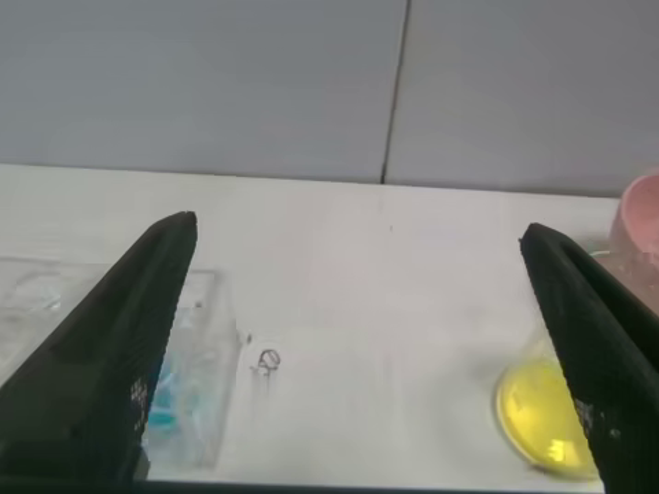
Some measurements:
**quick check: the point at (x=538, y=129) or the point at (x=479, y=375) closer to cam?**
The point at (x=479, y=375).

**Compute the depth difference, the point at (x=519, y=51) minus the point at (x=181, y=222). Measure in mm.**
About 219 millimetres.

**Which is at less depth: the point at (x=599, y=394) or the point at (x=111, y=229)?**
The point at (x=599, y=394).

**Would the point at (x=658, y=297) be more than 400 millimetres from the camera in this shot? Return a boolean.**
False

